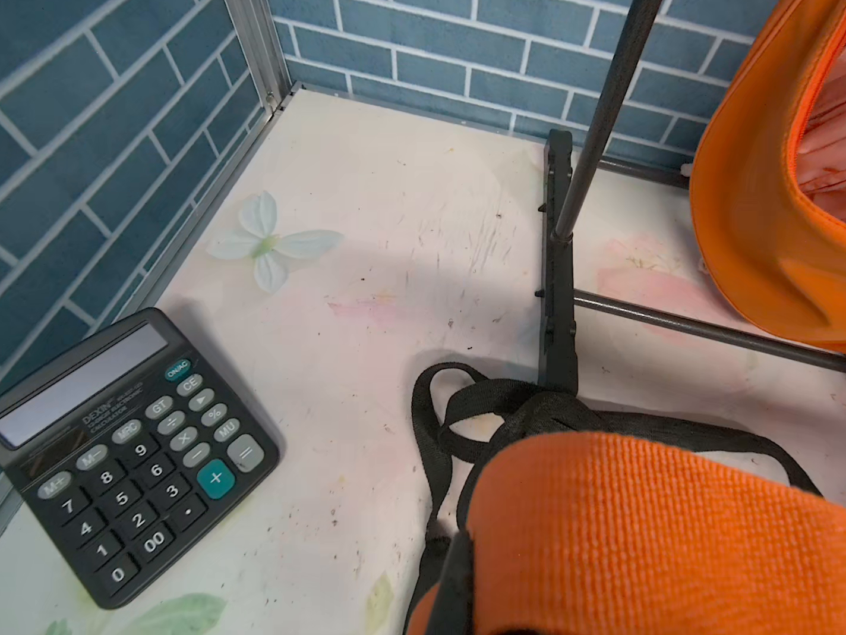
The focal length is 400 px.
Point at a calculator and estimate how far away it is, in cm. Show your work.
Location: (129, 444)
Opposite edges: (59, 356), (198, 540)
Apparent span = sqrt((198 - 59)^2 + (540 - 356)^2) = 231 px
True span: about 14.7 cm
Distance from the camera = focal length * true span / apparent span = 400 * 14.7 / 231 = 25.5 cm
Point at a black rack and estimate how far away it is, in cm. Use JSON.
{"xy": [560, 276], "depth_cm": 36.8}
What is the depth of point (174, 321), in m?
0.323
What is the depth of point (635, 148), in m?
0.508
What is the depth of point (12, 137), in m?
0.278
